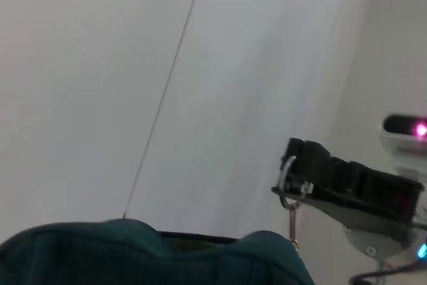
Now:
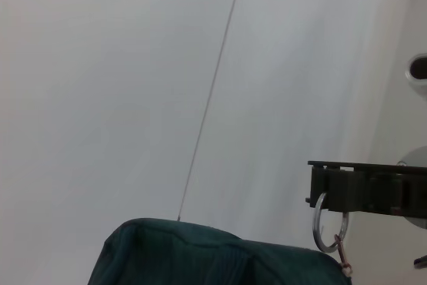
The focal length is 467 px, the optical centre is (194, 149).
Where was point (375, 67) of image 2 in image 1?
[326, 82]
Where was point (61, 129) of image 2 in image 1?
[4, 117]
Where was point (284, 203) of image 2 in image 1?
[232, 208]
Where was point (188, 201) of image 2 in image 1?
[134, 199]
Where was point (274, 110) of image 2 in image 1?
[226, 115]
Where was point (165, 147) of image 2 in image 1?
[114, 143]
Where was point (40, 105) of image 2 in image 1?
out of view
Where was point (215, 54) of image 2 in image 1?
[169, 55]
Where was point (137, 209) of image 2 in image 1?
[81, 204]
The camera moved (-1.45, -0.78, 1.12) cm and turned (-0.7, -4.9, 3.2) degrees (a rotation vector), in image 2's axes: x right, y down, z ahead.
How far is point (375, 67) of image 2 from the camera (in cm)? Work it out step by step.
Match in image 1: (326, 82)
Lens distortion: small
Without the rotation = (326, 82) rotated by (0.7, 4.9, -3.2) degrees = (366, 66)
Parallax in x = 366 − 375 = -9 px, too small to triangulate
Estimated depth ≈ 131.1 cm
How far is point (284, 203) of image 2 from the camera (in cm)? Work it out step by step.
Match in image 1: (232, 208)
Lens distortion: small
Without the rotation = (232, 208) rotated by (0.7, 4.9, -3.2) degrees = (276, 199)
Parallax in x = 276 − 284 = -8 px, too small to triangulate
Estimated depth ≈ 97.9 cm
